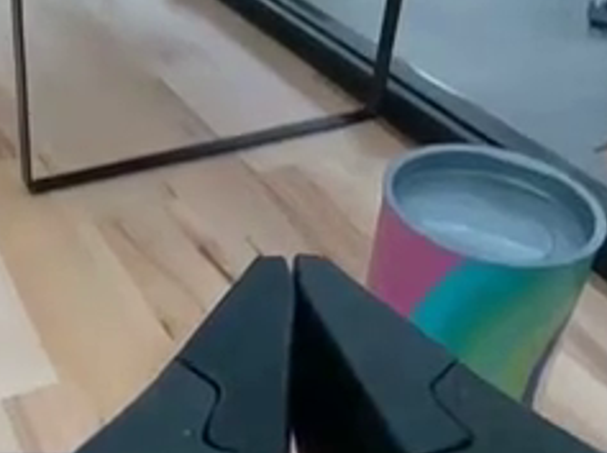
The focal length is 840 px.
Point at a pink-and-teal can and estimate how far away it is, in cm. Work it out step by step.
Position in the image: (485, 264)
Opposite edges: (380, 214), (576, 303)
Apparent span = √((576 − 380)² + (303 − 214)²) = 215 px
Actual span ≈ 6.0 cm
Depth = focal length × actual span / apparent span = 840 × 6.0 / 215 = 23.4 cm
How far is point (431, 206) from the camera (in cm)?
25.5
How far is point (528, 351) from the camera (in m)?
0.243
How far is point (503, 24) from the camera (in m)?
2.814
